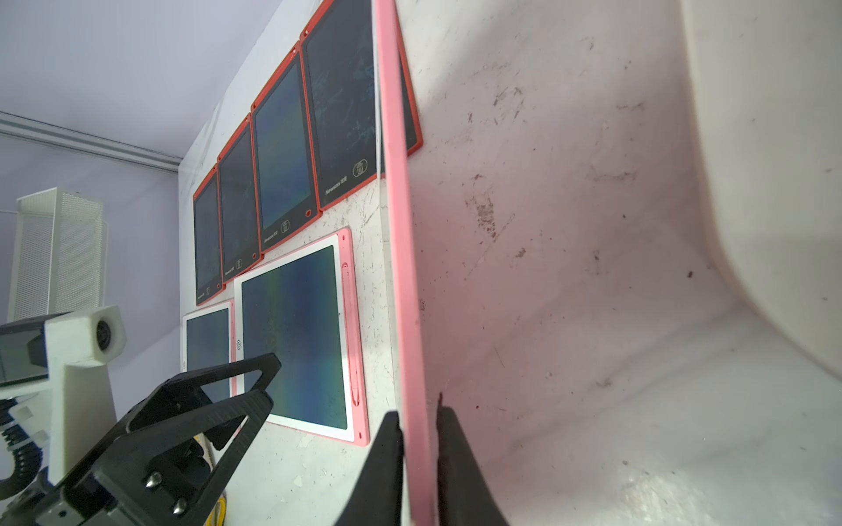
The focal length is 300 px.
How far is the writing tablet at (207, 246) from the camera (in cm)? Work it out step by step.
True size ≈ 22.5 cm
Opposite edges: (205, 178), (210, 299)
Size in pixels = √((210 - 205)² + (299 - 178)²) = 121 px
Distance from the camera = focal length × true size / size in pixels = 300 × 22.5 / 121 = 55.8 cm
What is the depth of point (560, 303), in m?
0.172
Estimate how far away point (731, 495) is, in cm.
12.6
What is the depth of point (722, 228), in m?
0.130
